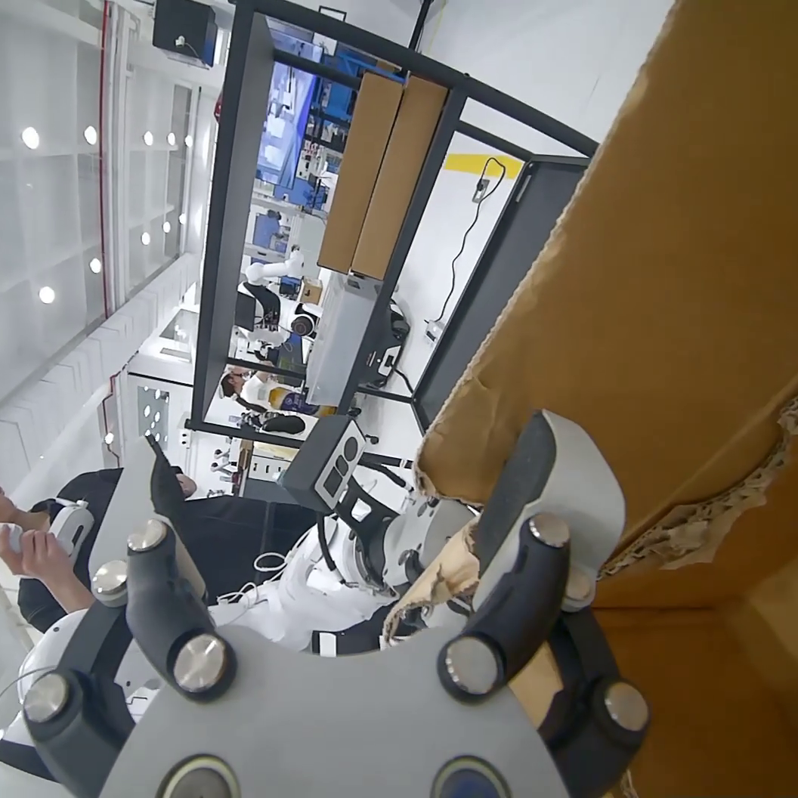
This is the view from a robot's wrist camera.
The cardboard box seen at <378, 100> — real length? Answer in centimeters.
about 30.5 centimeters

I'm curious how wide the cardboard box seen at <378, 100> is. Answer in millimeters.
about 64 millimeters

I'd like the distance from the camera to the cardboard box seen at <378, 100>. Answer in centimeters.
about 54.1 centimeters

